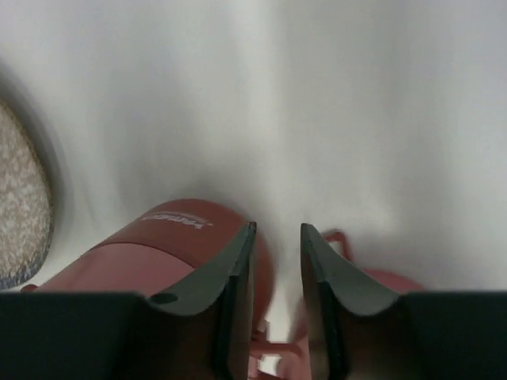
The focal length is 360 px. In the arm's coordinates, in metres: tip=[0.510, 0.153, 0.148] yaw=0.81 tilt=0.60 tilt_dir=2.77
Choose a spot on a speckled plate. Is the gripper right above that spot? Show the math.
Speckled plate: at (18, 187)
Spot straight below the gripper: (324, 154)
Gap right in the picture ~ -0.307 m
Gap up in the picture ~ -0.048 m
Picture right, in the arm's axes = (cos(yaw), sin(yaw)) = (cos(0.81), sin(0.81)) = (0.689, 0.724)
Picture up, in the arm's axes = (-sin(yaw), cos(yaw)) = (-0.724, 0.689)
Move = gap right * picture right + gap up * picture up = -0.307 * (0.689, 0.724) + (-0.048) * (-0.724, 0.689) = (-0.177, -0.255) m
Goal = tip + move = (0.510, 0.153) + (-0.177, -0.255) = (0.333, -0.102) m
Distance to move = sqrt((-0.177)**2 + (-0.255)**2) = 0.310 m
Lined up (within 0.02 m)? 0.310 >= 0.02, so no
